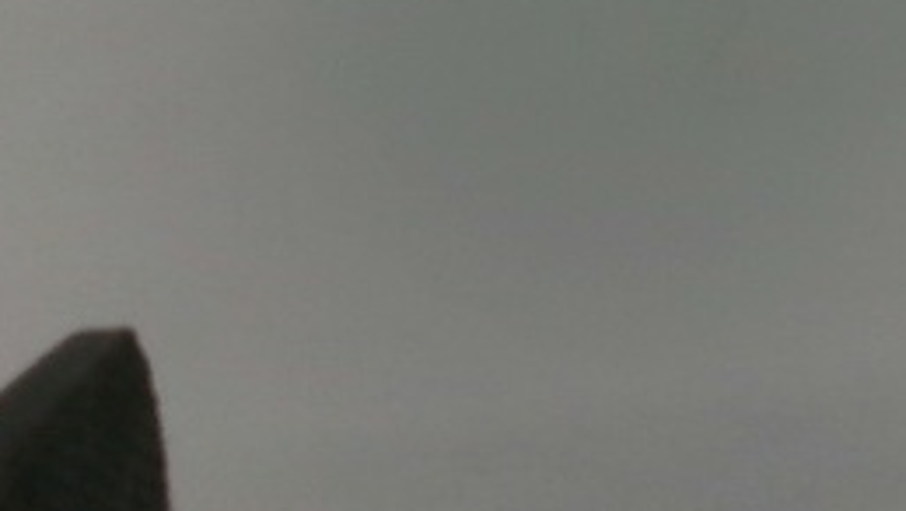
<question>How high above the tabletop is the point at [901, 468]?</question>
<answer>It's 0 mm up.</answer>
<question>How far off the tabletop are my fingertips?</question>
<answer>The drop is 200 mm.</answer>
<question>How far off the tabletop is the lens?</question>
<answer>It's 286 mm up.</answer>
